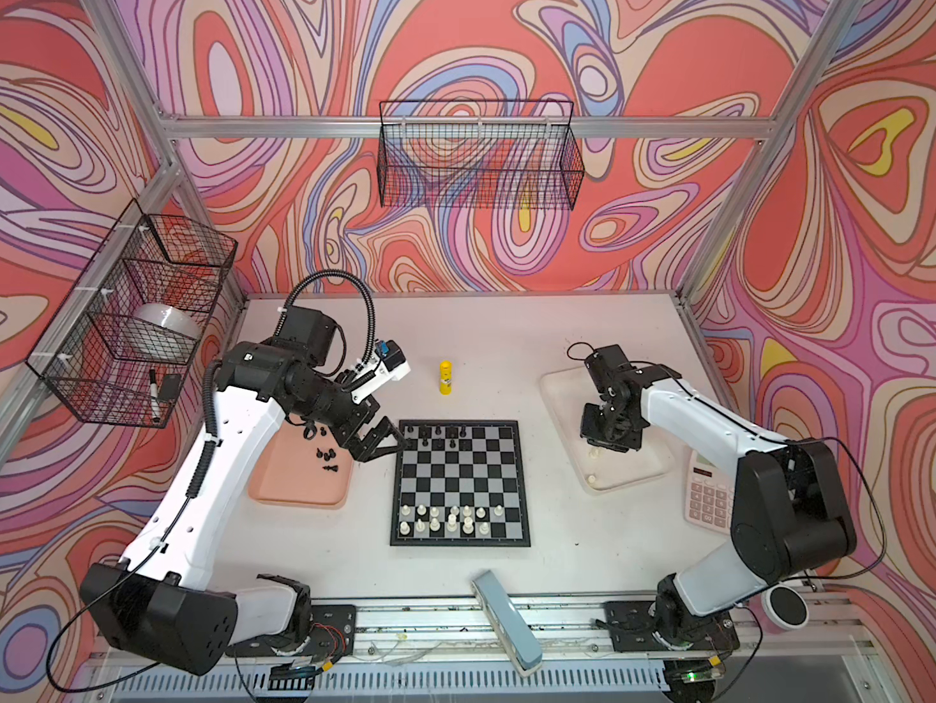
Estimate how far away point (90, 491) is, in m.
0.745
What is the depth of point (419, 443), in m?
0.941
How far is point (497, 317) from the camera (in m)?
1.241
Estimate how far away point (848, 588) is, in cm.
77.0
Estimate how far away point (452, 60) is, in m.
0.860
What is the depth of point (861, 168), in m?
0.754
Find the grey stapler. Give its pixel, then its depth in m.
(516, 637), 0.695 m
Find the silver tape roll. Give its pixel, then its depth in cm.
(168, 317), 75.3 cm
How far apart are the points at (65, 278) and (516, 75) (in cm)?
83.3
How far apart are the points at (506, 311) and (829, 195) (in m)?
0.692
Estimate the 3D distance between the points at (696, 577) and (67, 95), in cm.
113.8
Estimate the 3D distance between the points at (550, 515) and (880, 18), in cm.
96.6
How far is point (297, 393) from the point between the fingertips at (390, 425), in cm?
22.1
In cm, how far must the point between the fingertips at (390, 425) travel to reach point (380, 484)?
25.7
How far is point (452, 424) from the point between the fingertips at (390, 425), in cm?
27.1
